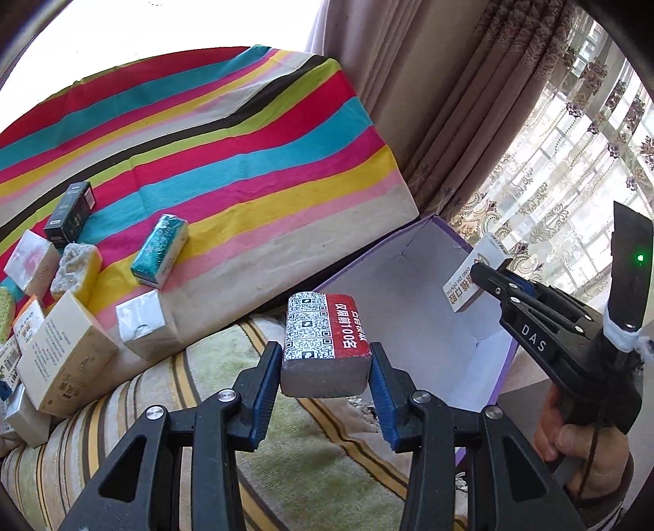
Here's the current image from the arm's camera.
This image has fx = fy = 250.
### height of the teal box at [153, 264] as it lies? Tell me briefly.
In this pose, the height of the teal box at [153, 264] is 2.9 cm.

